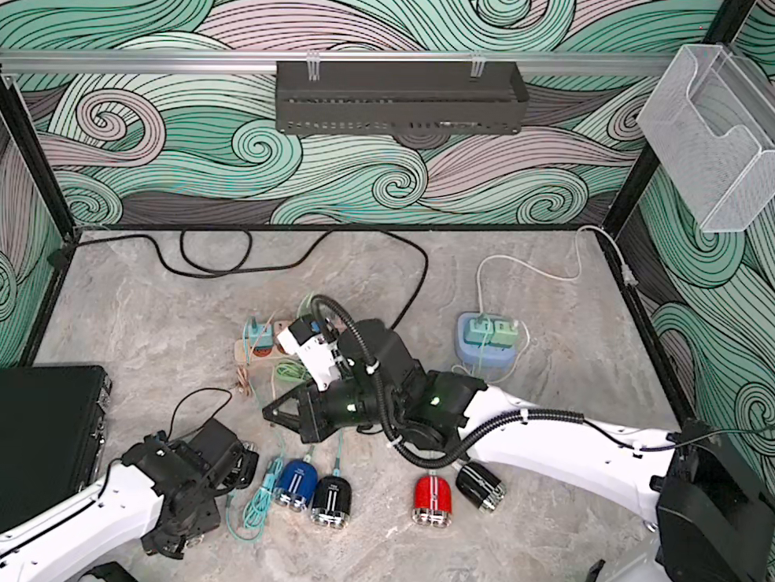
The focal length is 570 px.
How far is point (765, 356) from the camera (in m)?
0.865
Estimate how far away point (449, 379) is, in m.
0.613
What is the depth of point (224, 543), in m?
0.829
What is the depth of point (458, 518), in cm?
85.0
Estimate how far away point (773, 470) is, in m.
0.848
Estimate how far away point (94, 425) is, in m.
0.901
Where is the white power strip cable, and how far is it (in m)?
(631, 278), 1.189 m
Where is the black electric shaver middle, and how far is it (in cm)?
(333, 502), 83.5 cm
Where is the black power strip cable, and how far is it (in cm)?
(219, 252), 120.3 cm
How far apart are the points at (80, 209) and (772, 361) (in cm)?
128.3
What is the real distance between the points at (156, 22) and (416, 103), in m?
0.450
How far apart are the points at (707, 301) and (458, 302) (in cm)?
41.7
